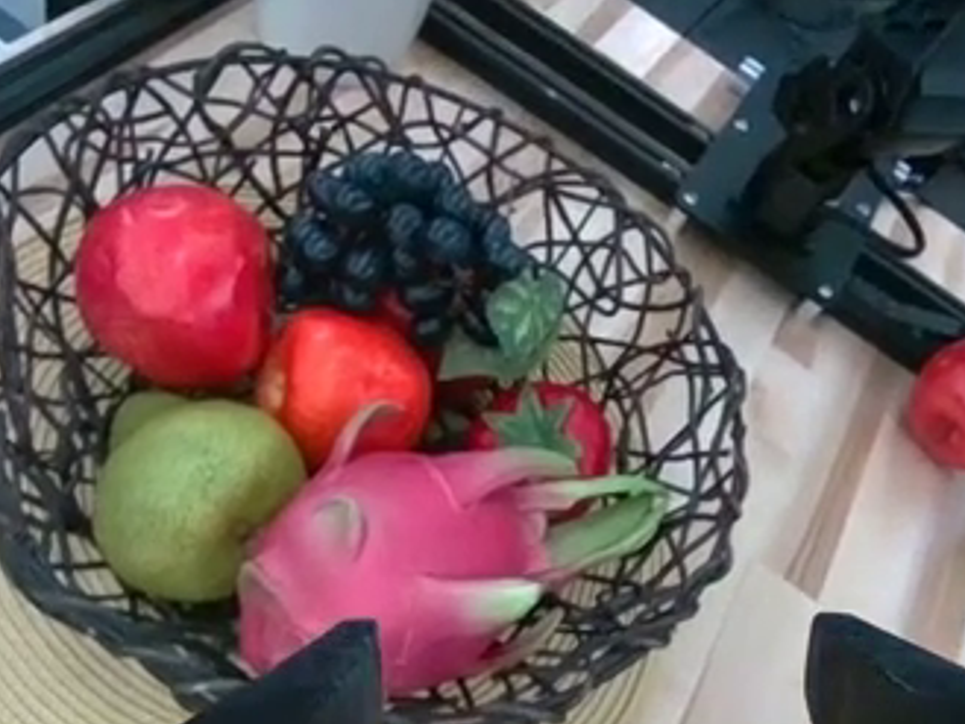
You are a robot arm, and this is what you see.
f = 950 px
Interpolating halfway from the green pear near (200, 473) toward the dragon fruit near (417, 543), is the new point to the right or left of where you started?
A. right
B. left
A. right

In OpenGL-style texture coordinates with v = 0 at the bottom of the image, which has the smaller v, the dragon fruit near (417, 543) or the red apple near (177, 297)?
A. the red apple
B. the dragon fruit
B. the dragon fruit

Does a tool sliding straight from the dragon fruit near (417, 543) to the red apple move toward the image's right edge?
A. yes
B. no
B. no

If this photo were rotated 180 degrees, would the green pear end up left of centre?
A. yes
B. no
B. no

